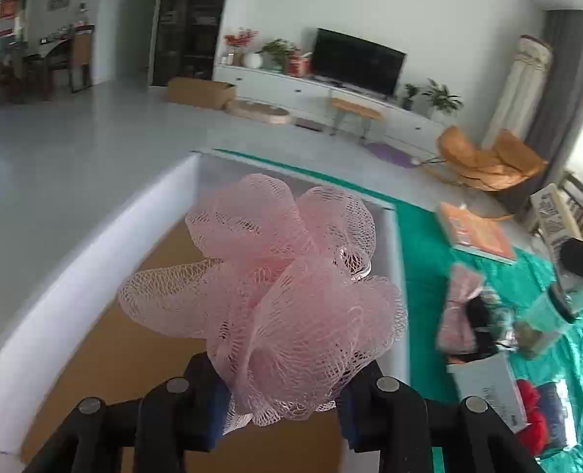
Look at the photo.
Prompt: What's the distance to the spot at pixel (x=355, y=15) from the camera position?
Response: Approx. 220.7 centimetres

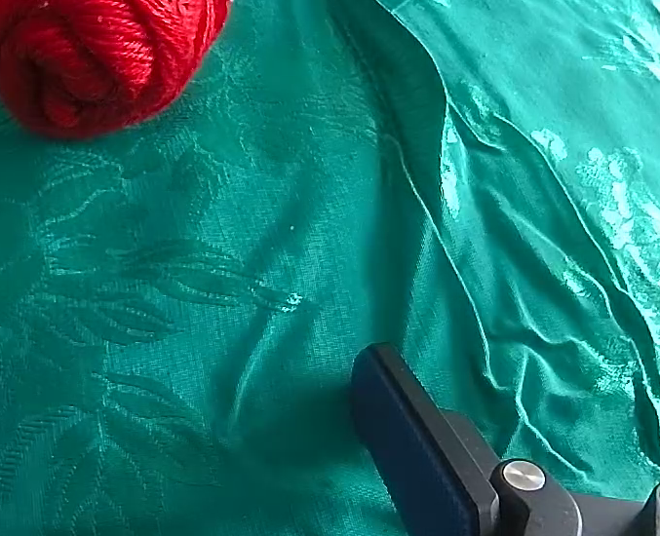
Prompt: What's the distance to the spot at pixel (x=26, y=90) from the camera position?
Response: Approx. 11.1 centimetres

